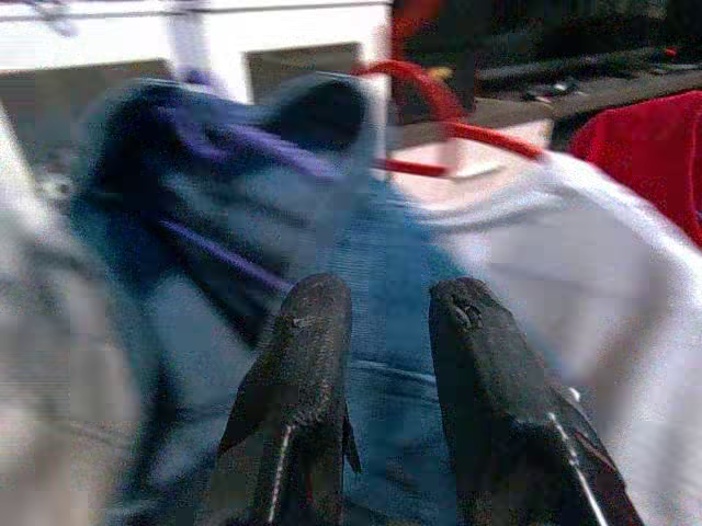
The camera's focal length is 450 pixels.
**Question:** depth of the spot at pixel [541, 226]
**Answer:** It's about 21.2cm away.

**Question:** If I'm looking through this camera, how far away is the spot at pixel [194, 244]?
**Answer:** About 21.2cm.

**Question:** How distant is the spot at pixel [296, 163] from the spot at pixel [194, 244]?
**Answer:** It comes to 8.2cm.

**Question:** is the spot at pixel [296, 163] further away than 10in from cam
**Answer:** no

